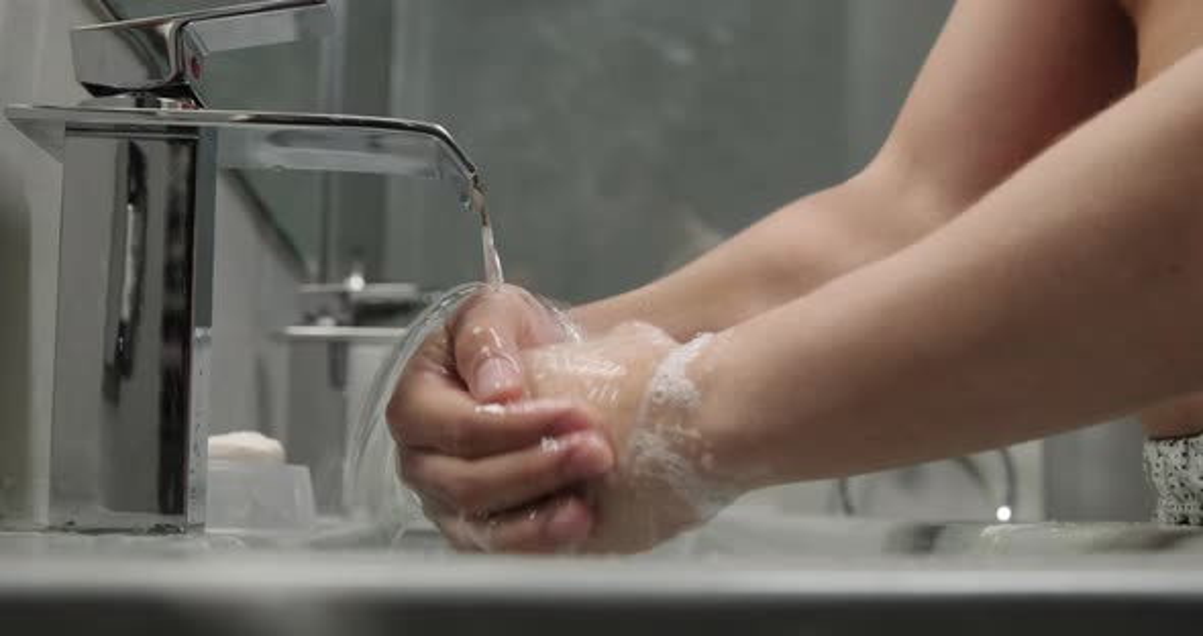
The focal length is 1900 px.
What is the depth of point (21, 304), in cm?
69.8
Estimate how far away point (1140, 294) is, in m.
0.558
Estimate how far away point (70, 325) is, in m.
0.666
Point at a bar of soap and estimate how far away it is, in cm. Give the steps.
Location: (245, 447)
Endpoints: (208, 445), (282, 451)
Size in pixels = sqrt((282 - 208)**2 + (451 - 445)**2) = 74 px
Real size ~ 3.3 cm
Distance from the camera = focal length * real size / size in pixels = 1900 * 3.3 / 74 = 84.7 cm
